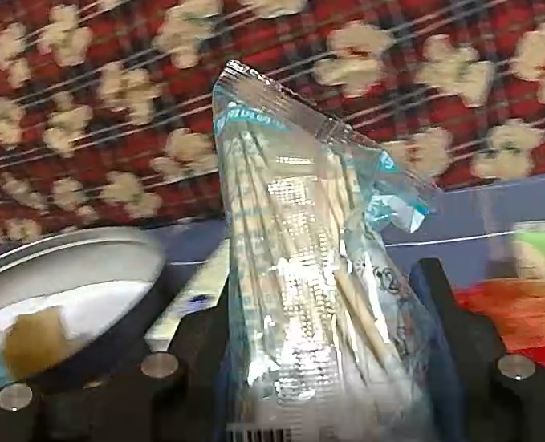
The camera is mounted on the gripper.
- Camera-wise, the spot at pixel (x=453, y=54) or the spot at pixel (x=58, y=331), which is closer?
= spot at pixel (x=58, y=331)
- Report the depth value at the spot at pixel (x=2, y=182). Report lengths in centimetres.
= 64.9
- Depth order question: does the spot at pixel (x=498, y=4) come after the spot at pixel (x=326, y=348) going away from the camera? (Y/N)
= Y.
